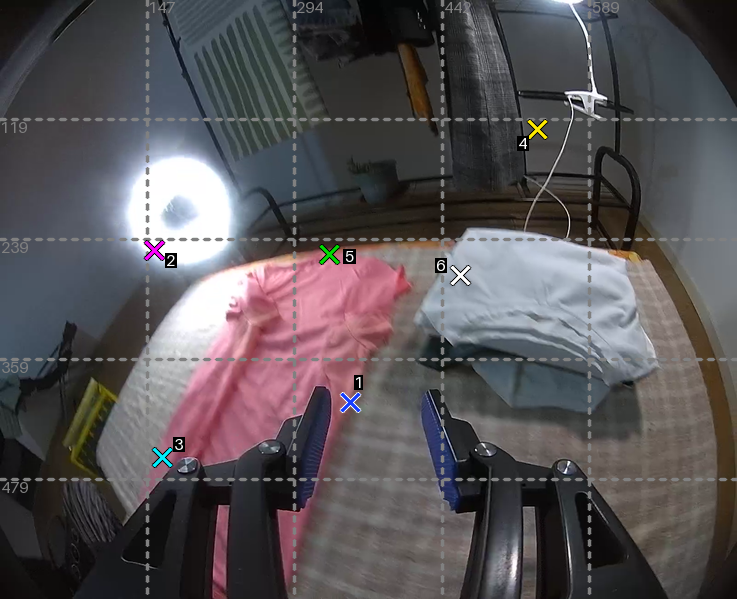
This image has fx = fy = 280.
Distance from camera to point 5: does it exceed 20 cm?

yes

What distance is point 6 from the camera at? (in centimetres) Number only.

30.3

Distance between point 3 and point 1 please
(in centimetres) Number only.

32.3

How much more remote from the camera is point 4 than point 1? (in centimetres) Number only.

57.7

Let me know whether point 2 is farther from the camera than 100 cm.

no

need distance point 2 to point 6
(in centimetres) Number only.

75.2

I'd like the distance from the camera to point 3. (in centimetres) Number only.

30.4

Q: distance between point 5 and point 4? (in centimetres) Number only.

113.5

